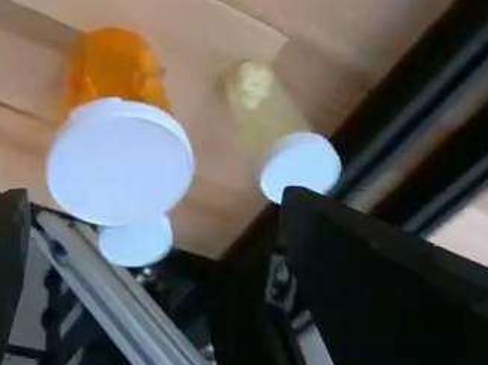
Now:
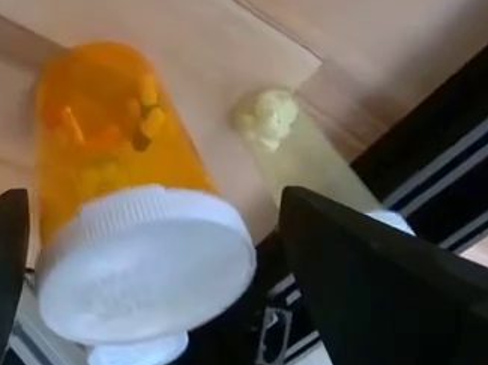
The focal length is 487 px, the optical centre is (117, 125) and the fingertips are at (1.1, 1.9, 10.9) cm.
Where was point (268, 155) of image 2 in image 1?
[247, 112]
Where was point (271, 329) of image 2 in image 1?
[277, 274]
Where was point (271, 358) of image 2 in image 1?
[279, 299]
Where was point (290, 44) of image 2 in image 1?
[259, 24]
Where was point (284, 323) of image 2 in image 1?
[290, 280]
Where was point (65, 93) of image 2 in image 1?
[85, 67]
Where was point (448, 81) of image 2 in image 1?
[410, 51]
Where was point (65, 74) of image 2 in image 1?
[84, 52]
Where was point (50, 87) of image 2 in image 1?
[74, 62]
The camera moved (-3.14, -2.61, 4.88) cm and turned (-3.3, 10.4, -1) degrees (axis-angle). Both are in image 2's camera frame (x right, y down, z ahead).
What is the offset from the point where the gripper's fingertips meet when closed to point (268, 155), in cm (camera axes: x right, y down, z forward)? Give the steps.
In image 1: (247, 112)
Lens distortion: small
With the camera's turn undone = (247, 112) rotated by (3.3, -10.4, 1) degrees = (156, 86)
Parallax in x = 156 - 268 = -112 px
Pixels from centre = 156 - 117 = 39 px
Depth = (focal length * move right - pixels from centre * move ahead) / parallax = (487 * (-3.14) - 39 * 4.88) / (-112) = (-1529.18 - 190.32) / (-112) = -1719.5 / (-112) = 15.4 cm
Right of the camera = (x - centre x) * depth / focal length = (268 - 117) * 15.4 / 487 = 4.8 cm
Down from the camera = (y - centre y) * depth / focal length = (155 - 125) * 15.4 / 487 = 0.9 cm
Offset = (right, down, depth) - fingertips = (4.8, 0.9, 15.4) - (1.1, 1.9, 10.9) = (3.7, -1.0, 4.5) cm
Between the fingers? no
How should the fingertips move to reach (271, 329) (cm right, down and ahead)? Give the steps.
In image 1: (277, 274)
Lens distortion: small
With the camera's turn undone = (277, 274) rotated by (3.3, -10.4, 1) degrees = (180, 240)
Parallax in x = 180 - 271 = -91 px
Pixels from centre = 180 - 117 = 63 px
Depth = (focal length * move right - pixels from centre * move ahead) / parallax = (487 * (-3.14) - 63 * 4.88) / (-91) = (-1529.18 - 307.44) / (-91) = -1836.62 / (-91) = 20.2 cm
Right of the camera = (x - centre x) * depth / focal length = (271 - 117) * 20.2 / 487 = 6.4 cm
Down from the camera = (y - centre y) * depth / focal length = (329 - 125) * 20.2 / 487 = 8.5 cm
Offset = (right, down, depth) - fingertips = (6.4, 8.5, 20.2) - (1.1, 1.9, 10.9) = (5.3, 6.6, 9.3) cm
Between the fingers? no
